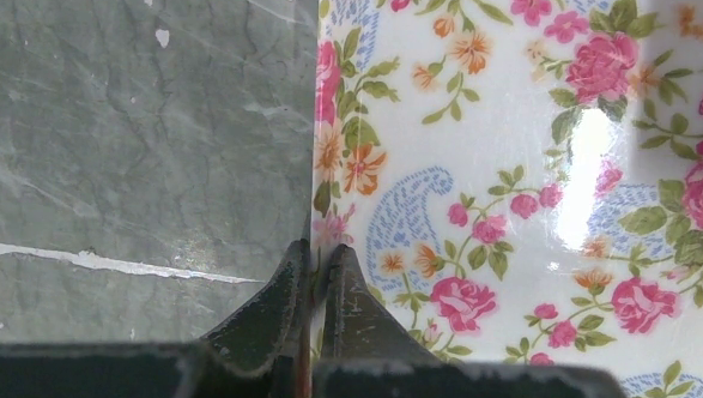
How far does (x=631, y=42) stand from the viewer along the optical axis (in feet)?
0.43

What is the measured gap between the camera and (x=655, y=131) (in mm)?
138

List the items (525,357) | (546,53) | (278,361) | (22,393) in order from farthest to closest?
(525,357), (546,53), (278,361), (22,393)

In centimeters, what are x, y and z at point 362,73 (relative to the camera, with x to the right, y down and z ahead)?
(0.3, -3.3, 13.5)

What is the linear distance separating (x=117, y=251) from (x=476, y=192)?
0.11m

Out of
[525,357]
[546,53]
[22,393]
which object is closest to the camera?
[22,393]

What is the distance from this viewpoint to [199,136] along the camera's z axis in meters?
0.14

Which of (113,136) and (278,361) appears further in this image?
(113,136)

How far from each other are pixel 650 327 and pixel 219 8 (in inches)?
6.11

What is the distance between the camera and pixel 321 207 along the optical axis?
137 mm

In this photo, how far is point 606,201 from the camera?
0.474 feet

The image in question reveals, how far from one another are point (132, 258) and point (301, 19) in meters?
0.09

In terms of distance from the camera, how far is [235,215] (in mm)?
152

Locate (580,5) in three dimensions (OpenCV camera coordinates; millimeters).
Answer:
(57, -48, 128)

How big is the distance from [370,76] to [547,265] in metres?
0.07

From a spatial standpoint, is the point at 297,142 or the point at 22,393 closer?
the point at 22,393

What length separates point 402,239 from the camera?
0.15 metres

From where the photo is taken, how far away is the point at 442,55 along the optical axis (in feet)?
0.43

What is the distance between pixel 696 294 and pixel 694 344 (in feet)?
0.06

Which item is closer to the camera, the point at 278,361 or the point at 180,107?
the point at 278,361

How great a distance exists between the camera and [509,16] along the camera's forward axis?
0.424ft

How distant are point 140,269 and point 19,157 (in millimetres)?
47

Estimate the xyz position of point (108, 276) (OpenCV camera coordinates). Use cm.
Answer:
(-7.6, 2.4, 16.0)
